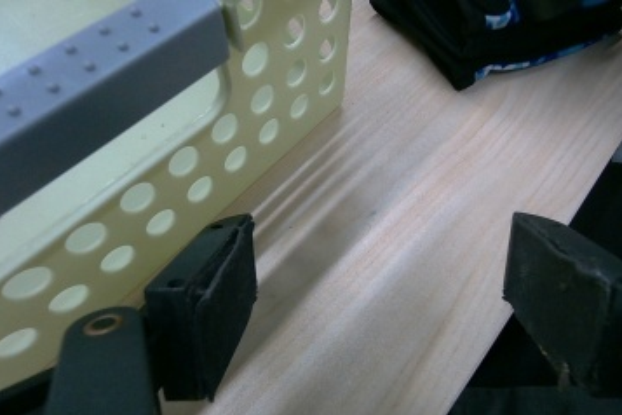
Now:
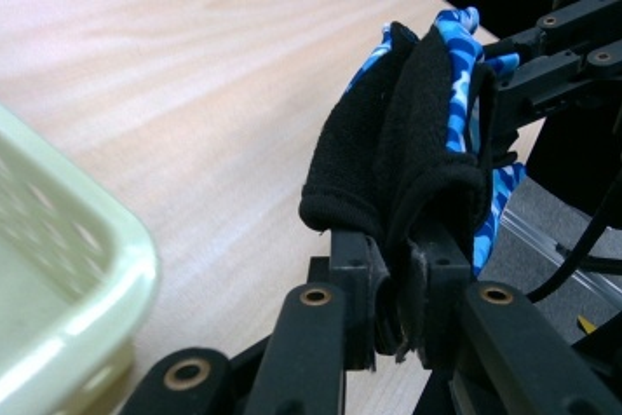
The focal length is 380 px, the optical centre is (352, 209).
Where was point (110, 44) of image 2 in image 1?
out of view
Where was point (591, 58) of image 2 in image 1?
moved
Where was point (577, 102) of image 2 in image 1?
moved
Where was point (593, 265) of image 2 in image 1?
out of view
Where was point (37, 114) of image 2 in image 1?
out of view
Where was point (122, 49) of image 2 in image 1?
out of view
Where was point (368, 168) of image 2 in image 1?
out of view
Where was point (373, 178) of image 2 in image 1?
out of view
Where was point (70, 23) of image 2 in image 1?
out of view
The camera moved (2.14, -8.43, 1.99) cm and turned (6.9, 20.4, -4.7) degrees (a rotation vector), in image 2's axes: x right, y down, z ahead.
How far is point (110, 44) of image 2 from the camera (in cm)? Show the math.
Same point in image 1: out of view, so can't triangulate
Depth ≈ 21.9 cm
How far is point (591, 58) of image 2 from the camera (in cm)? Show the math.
Same point in image 1: it moved, so can't triangulate
Depth ≈ 13.6 cm
